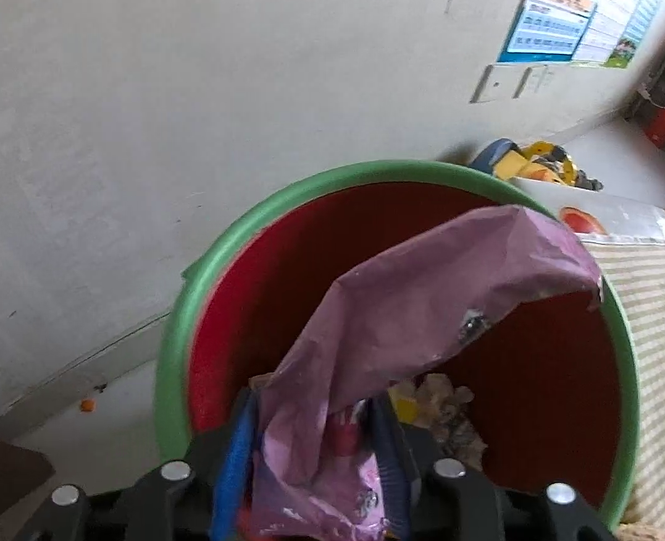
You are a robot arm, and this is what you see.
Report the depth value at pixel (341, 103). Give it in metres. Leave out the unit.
0.436
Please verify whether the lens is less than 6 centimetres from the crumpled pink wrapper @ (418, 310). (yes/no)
no
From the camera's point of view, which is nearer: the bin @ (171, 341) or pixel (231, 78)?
bin @ (171, 341)
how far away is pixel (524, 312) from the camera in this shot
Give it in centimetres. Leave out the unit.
23.6
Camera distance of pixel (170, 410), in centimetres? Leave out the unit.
11.6
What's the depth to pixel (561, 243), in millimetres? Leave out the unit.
86
